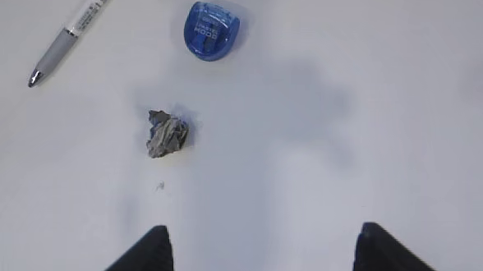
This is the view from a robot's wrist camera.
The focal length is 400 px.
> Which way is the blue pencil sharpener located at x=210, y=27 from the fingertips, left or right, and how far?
Left 3.2 centimeters.
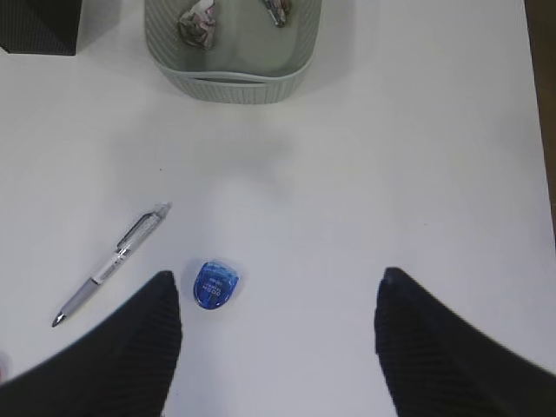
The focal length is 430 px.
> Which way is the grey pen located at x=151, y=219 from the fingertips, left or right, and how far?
Left 11.6 centimeters.
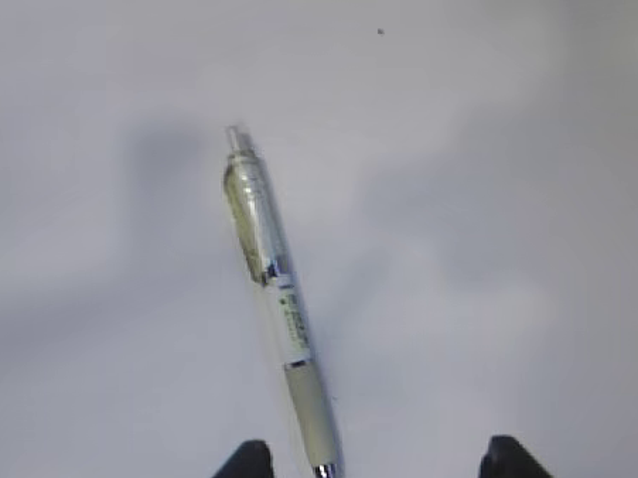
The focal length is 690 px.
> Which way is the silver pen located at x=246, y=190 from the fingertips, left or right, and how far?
Left 4.6 centimeters.
